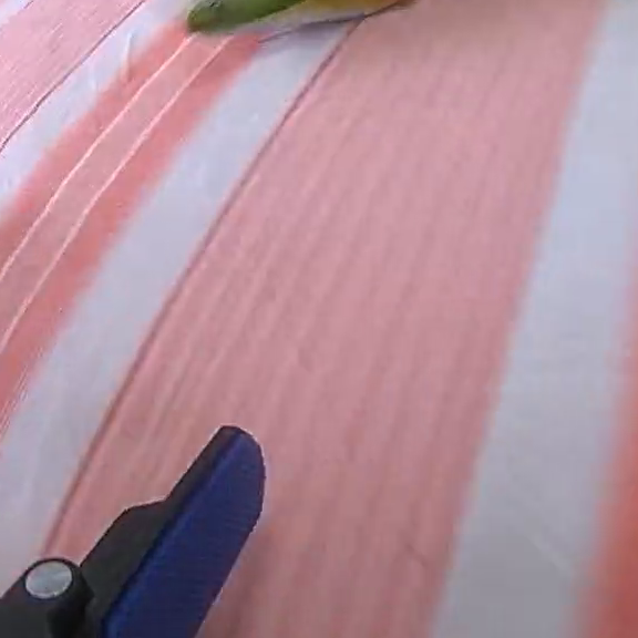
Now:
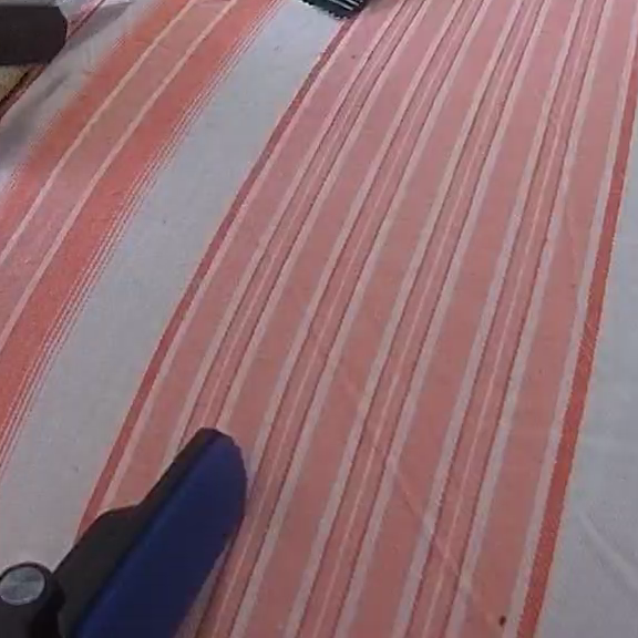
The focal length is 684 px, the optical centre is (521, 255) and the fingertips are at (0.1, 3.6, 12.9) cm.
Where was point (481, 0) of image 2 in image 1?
[437, 51]
